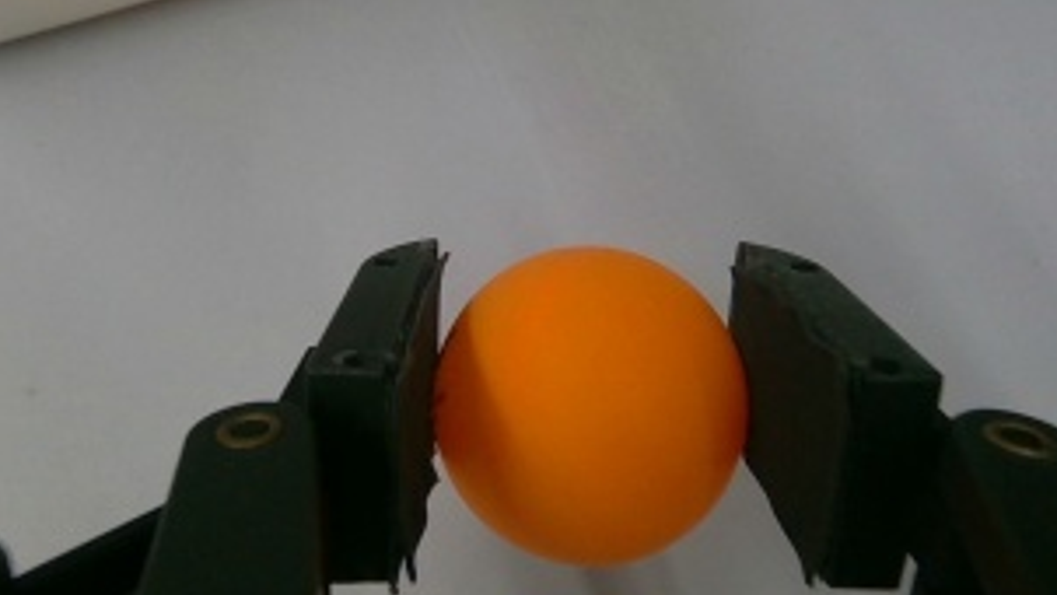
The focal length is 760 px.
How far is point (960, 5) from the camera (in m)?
0.190
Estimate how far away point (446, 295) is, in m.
0.159
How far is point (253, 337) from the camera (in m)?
0.154
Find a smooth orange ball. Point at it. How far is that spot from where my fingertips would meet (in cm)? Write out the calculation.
Where the fingertips would meet: at (569, 289), depth ≈ 11.2 cm
Smooth orange ball: at (589, 400), depth ≈ 8.1 cm
Forward = object depth − fingertip depth = 8.1 − 11.2 = -3.1 cm
Right of the fingertips ≈ 0.0 cm
Down from the fingertips ≈ 1.0 cm
Total distance = √(forward² + right² + down²) = √((-3.1)² + 0.0² + 1.0²) = 3.3 cm
